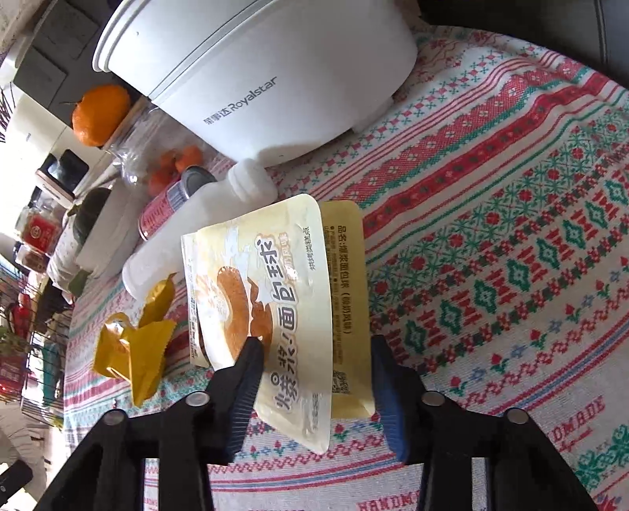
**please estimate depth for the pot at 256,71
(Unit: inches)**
roughly 5.6 in

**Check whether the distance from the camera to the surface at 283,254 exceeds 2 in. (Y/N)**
Y

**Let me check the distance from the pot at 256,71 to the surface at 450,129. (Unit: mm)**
roughly 123 mm

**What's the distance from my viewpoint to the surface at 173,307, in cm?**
roughly 24.6 cm

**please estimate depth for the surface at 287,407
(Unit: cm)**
roughly 9.0 cm

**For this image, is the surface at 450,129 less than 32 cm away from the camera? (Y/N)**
Y

